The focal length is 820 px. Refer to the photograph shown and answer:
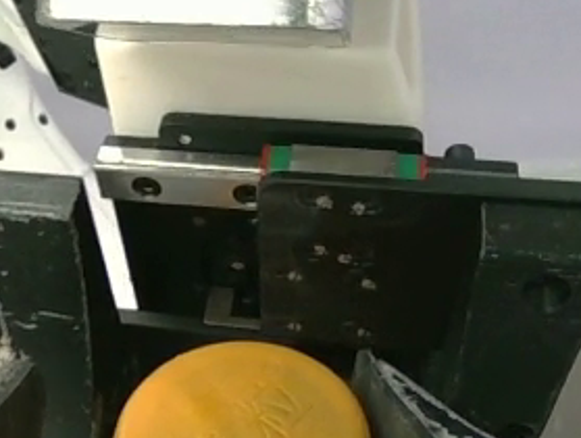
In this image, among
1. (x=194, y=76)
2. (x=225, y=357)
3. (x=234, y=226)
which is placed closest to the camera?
(x=225, y=357)

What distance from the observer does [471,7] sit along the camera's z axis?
711 mm

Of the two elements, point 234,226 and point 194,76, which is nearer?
point 194,76

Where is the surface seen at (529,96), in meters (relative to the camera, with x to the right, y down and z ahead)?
(0.217, -0.110, 0.775)

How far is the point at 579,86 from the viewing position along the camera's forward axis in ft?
2.508

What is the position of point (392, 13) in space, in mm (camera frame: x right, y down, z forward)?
(17, -34, 139)

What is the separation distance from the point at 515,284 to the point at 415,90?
4.0 centimetres

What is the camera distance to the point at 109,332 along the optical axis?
16.5cm

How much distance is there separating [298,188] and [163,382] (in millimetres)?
42

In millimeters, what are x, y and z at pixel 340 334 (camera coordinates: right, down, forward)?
(10, 24, 173)

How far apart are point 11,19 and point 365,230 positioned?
8.05 inches

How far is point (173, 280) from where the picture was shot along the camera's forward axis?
0.619ft

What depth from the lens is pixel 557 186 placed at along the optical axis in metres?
0.143

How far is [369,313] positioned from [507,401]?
1.29 inches

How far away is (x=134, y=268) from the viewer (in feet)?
0.598

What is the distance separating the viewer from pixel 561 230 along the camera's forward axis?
0.444ft

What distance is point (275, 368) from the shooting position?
12.7 cm

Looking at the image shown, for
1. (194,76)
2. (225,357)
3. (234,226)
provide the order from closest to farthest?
(225,357) → (194,76) → (234,226)

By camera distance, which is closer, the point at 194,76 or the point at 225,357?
the point at 225,357

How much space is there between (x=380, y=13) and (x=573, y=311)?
5.8 cm

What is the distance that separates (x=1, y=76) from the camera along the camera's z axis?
45.1 centimetres

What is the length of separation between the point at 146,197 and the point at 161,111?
0.056 ft

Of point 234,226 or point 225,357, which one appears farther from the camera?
point 234,226
